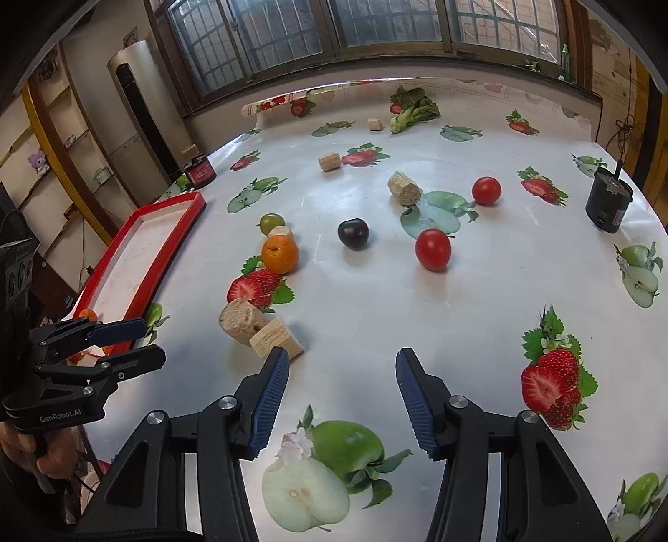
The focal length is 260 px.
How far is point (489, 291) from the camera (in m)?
0.182
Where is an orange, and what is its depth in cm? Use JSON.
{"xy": [279, 254], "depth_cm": 21.9}
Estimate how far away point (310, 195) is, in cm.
31.2
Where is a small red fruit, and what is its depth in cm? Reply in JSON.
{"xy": [543, 386], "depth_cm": 12.6}
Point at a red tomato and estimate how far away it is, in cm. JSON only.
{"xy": [432, 243], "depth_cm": 18.8}
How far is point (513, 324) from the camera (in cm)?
16.0
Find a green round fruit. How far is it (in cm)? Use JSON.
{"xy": [346, 447], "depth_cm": 13.9}
